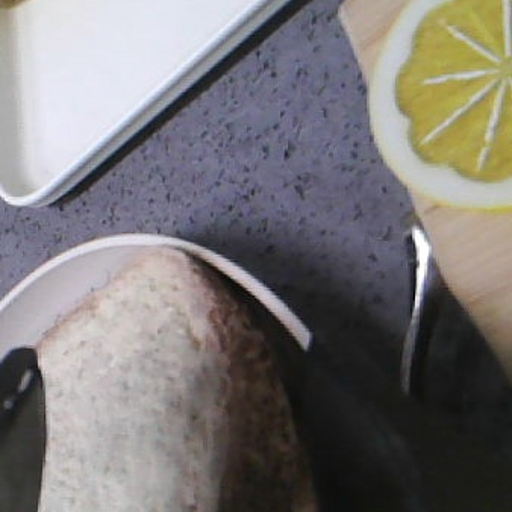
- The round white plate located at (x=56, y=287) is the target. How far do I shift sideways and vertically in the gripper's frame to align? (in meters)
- Move 0.037 m left and 0.038 m down.
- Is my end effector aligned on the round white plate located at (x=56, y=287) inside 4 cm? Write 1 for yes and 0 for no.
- 0
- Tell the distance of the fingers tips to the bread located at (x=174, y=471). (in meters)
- roughly 0.032 m
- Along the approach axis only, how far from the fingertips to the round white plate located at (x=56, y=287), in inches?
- About 4.2 in, forward only.
